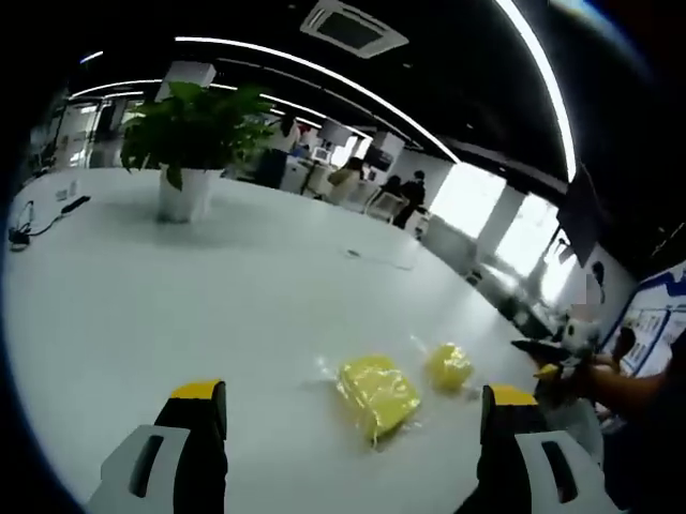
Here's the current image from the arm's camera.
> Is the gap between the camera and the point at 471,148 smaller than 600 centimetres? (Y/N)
Y.
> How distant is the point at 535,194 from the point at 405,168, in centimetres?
I get 379.7 centimetres.
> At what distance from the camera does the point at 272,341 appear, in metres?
Somewhere near 0.263 metres.
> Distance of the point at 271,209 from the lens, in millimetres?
I'd say 683 millimetres.
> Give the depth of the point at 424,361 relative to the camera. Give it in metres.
0.360 metres.
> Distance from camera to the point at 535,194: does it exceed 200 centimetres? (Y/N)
Y.
